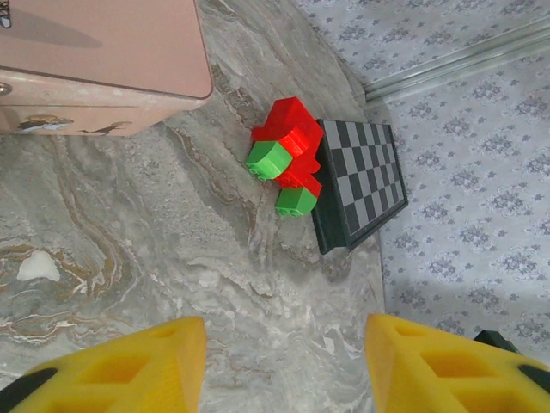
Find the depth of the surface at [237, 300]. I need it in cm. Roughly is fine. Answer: 32 centimeters
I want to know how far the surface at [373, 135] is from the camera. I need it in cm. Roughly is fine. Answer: 62 centimeters
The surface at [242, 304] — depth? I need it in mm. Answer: 329 millimeters
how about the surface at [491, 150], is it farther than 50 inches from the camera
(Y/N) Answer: N
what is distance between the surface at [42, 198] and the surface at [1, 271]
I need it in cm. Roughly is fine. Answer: 5 centimeters
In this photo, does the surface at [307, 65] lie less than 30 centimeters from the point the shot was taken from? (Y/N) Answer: N
